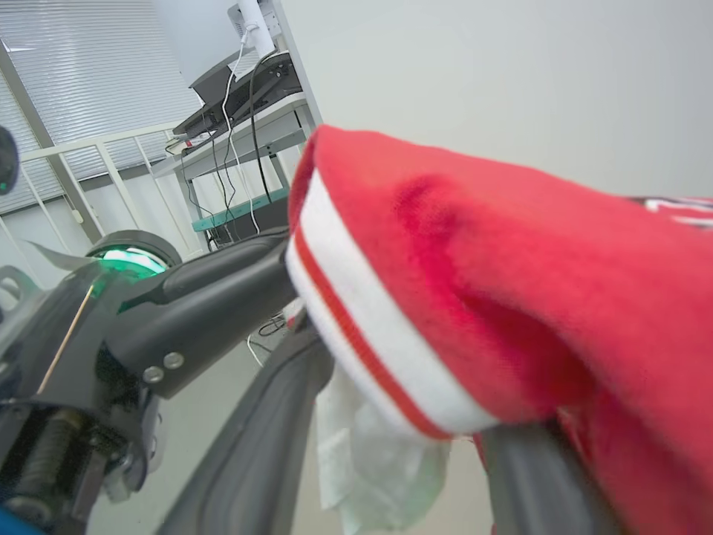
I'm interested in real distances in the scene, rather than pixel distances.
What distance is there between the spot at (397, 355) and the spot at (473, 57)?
About 24.7 inches.

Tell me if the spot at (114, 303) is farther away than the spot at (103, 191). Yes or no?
No.

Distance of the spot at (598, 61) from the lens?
About 17.9 inches.

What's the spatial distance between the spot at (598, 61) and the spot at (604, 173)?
About 6.2 inches.

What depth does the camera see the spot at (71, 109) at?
About 75.5 inches.

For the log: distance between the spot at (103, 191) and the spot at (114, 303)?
About 90.9 inches.

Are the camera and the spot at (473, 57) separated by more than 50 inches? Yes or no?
No.

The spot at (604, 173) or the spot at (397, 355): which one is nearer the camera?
The spot at (397, 355).

